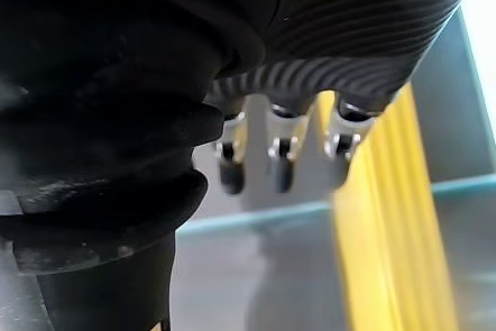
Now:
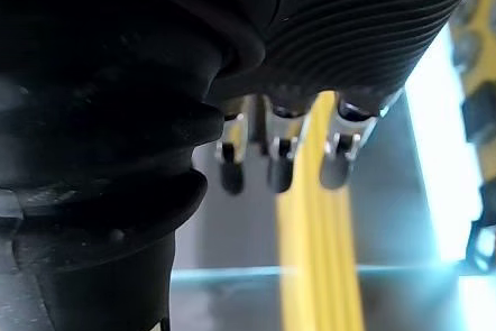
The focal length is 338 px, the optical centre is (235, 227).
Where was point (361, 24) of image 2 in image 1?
on the gripper
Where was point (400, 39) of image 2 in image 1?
on the gripper
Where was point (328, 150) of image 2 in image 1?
on the gripper
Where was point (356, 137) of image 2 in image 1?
on the gripper
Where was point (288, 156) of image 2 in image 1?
on the gripper
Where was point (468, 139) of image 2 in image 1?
out of view
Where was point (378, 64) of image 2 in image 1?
on the gripper
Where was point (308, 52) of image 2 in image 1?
on the gripper
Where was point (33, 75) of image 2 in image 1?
on the gripper
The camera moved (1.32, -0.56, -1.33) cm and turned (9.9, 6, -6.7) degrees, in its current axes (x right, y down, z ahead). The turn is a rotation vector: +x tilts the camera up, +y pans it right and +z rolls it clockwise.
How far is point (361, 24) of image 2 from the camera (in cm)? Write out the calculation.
Same point in image 1: it moves with the camera, so can't triangulate
Estimated depth ≈ 7.1 cm
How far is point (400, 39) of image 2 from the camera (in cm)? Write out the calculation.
Same point in image 1: it moves with the camera, so can't triangulate
Estimated depth ≈ 7.6 cm
